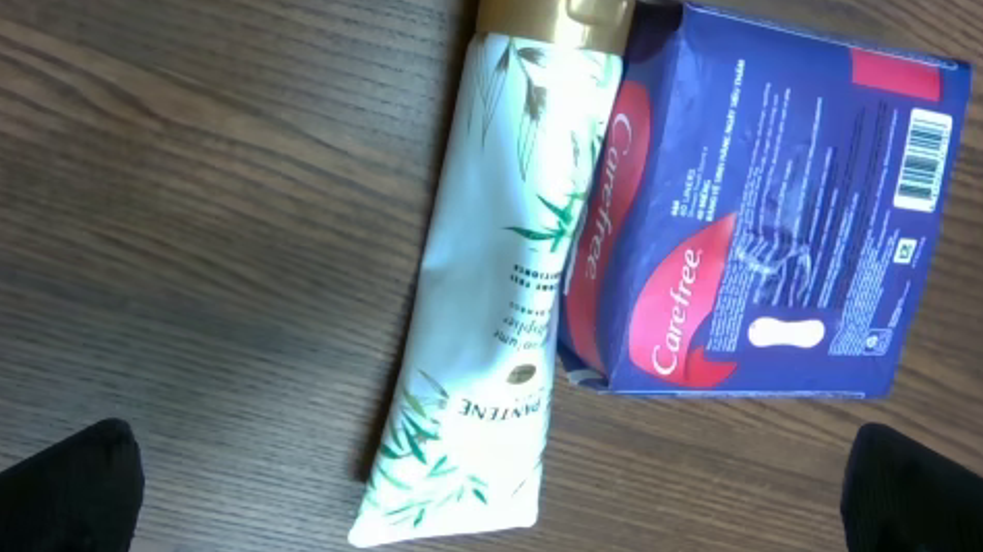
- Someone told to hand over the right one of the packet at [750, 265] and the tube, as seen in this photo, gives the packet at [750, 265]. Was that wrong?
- No
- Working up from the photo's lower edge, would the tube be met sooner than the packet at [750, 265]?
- Yes
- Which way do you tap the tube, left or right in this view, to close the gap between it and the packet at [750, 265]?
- Right
